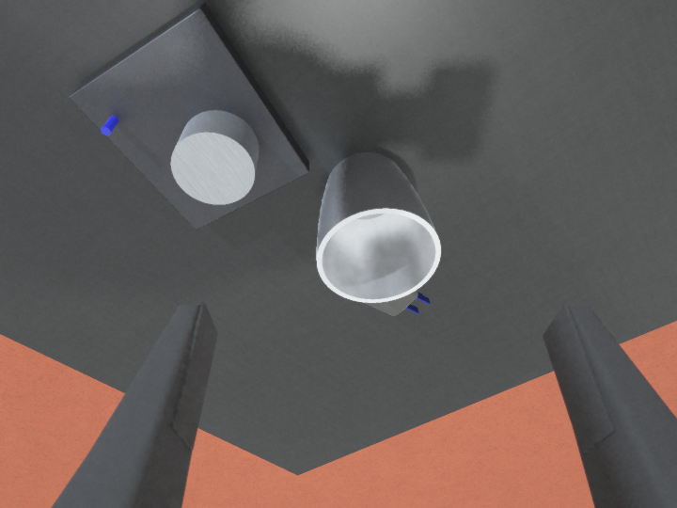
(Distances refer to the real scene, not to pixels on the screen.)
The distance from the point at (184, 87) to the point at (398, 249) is 155 mm.
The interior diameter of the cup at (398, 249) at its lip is 62 mm.
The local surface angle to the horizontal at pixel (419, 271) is 89 deg.
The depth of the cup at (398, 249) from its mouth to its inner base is 70 mm.
